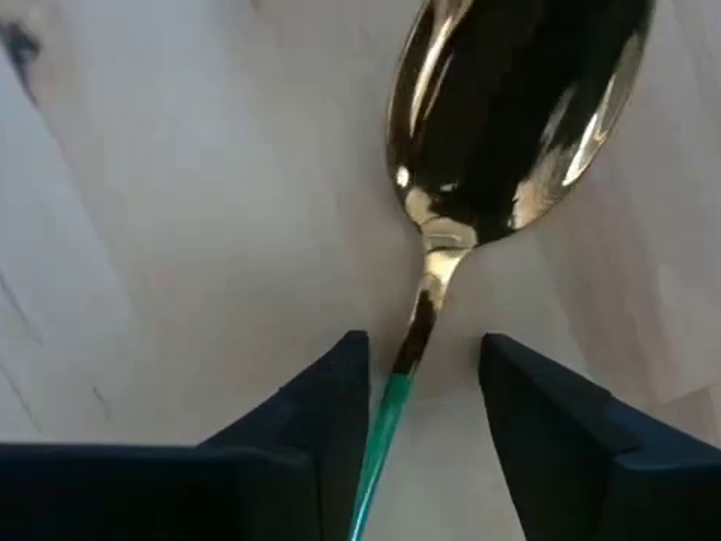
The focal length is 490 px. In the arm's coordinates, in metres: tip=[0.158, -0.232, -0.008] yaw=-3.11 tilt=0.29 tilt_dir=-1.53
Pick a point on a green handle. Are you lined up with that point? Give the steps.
Green handle: at (382, 438)
Going straight down, the gripper lands at: (417, 360)
Offset right in the picture: about -0.009 m
Offset up in the picture: about -0.017 m
Picture right, in the arm's axes = (cos(yaw), sin(yaw)) = (cos(-3.11), sin(-3.11)) = (-1.000, -0.032)
Picture up, in the arm's axes = (-sin(yaw), cos(yaw)) = (0.032, -1.000)
Move = offset right * picture right + offset up * picture up = -0.009 * (-1.000, -0.032) + (-0.017) * (0.032, -1.000) = (0.008, 0.017) m
Goal = tip + move = (0.158, -0.232) + (0.008, 0.017) = (0.166, -0.215) m
Distance to move = sqrt(0.008^2 + 0.017^2) = 0.019 m
Lined up (within 0.02 m)? 0.019 < 0.02, so yes
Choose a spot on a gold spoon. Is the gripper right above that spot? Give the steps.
Gold spoon: at (511, 111)
Going straight down, the gripper lands at: (417, 360)
Offset right in the picture: about 0.016 m
Offset up in the picture: about 0.051 m
Picture right, in the arm's axes = (cos(yaw), sin(yaw)) = (cos(-3.11), sin(-3.11)) = (-1.000, -0.032)
Picture up, in the arm's axes = (-sin(yaw), cos(yaw)) = (0.032, -1.000)
Move = offset right * picture right + offset up * picture up = 0.016 * (-1.000, -0.032) + 0.051 * (0.032, -1.000) = (-0.014, -0.052) m
Goal = tip + move = (0.158, -0.232) + (-0.014, -0.052) = (0.144, -0.284) m
Distance to move = sqrt((-0.014)^2 + (-0.052)^2) = 0.054 m
Lined up (within 0.02 m)? 0.054 >= 0.02, so no
